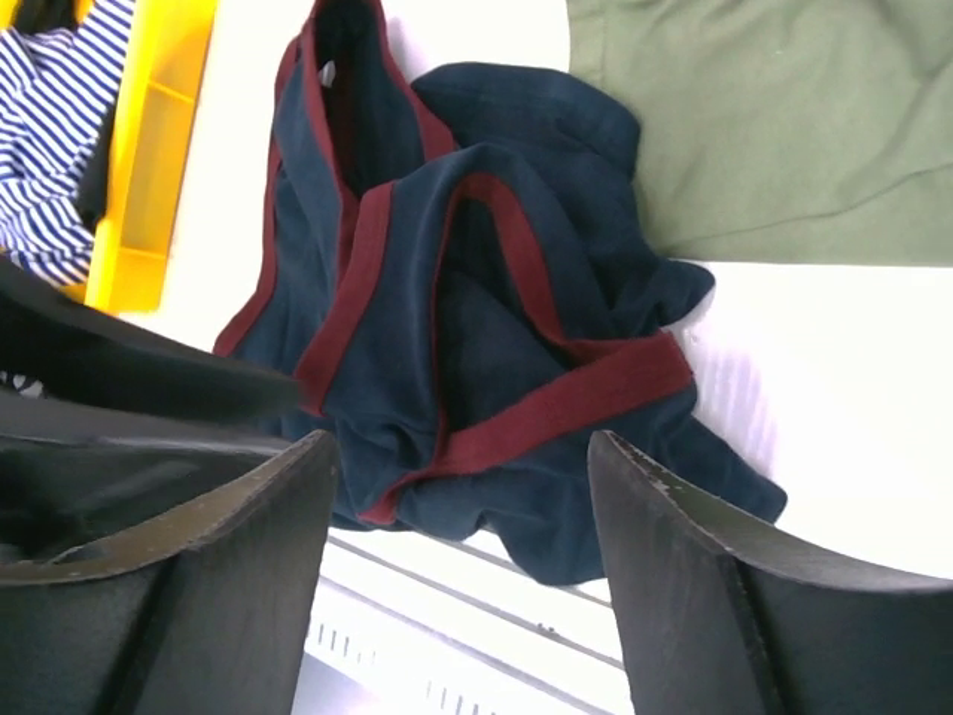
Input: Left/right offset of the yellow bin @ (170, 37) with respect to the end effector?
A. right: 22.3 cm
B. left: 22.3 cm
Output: B.
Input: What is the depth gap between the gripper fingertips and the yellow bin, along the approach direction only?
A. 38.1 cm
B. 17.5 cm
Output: A.
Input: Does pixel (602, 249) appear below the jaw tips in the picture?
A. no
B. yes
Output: A.
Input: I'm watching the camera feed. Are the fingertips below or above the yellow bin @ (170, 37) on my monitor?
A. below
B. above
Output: A.
